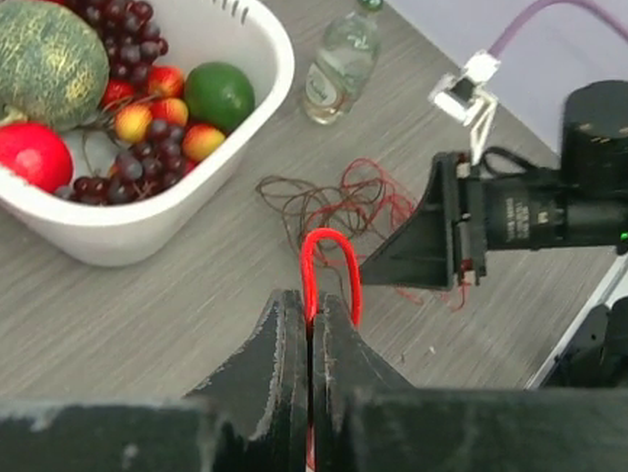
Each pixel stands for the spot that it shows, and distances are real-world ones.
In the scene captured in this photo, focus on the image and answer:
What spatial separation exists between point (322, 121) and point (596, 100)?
35.9cm

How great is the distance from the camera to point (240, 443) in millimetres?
42

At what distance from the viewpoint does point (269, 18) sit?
0.525m

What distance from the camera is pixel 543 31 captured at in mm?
718

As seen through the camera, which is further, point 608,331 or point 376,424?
point 608,331

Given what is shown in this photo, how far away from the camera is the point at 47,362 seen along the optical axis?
48.2cm

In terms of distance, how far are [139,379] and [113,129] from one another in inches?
9.64

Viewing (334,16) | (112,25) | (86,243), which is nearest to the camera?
(86,243)

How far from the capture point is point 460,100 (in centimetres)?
41.2

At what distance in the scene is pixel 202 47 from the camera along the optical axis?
22.94 inches

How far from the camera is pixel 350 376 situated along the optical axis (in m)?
0.087

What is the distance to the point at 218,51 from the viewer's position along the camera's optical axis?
0.574 metres

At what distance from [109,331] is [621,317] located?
462mm

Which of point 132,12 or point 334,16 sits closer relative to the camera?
point 132,12

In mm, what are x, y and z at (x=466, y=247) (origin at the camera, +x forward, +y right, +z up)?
(408, 109, -8)

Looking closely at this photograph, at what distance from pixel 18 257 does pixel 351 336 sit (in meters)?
0.491

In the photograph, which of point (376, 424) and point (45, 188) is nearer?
point (376, 424)

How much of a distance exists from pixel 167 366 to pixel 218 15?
0.334m

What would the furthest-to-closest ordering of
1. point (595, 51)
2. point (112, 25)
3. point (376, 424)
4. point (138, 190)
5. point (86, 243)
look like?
point (595, 51)
point (112, 25)
point (138, 190)
point (86, 243)
point (376, 424)

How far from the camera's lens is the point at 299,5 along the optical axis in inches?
30.13

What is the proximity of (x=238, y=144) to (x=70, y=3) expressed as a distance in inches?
9.74

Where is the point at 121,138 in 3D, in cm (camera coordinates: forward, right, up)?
(52.9, -17.9, 9.0)

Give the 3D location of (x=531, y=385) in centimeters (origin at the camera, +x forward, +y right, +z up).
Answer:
(58.9, 22.7, -15.6)
